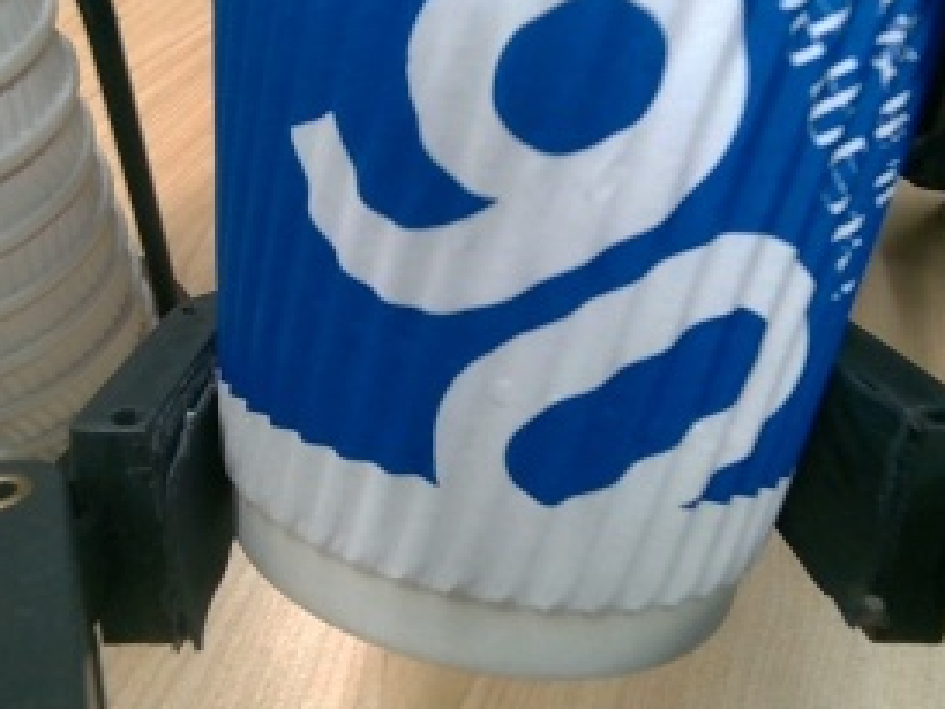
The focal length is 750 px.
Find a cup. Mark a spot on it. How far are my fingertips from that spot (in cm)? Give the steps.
Where the fingertips would meet: at (480, 344), depth ≈ 11.4 cm
Cup: at (531, 226), depth ≈ 5.2 cm
Ahead = object depth − fingertip depth = 5.2 − 11.4 = -6.2 cm
Right of the fingertips ≈ -0.2 cm
Down from the fingertips ≈ -1.2 cm
Total distance = √(ahead² + right² + down²) = √((-6.2)² + (-0.2)² + (-1.2)²) = 6.3 cm
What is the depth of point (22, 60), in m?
0.13
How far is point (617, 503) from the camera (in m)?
0.06
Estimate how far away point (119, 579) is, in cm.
6.9
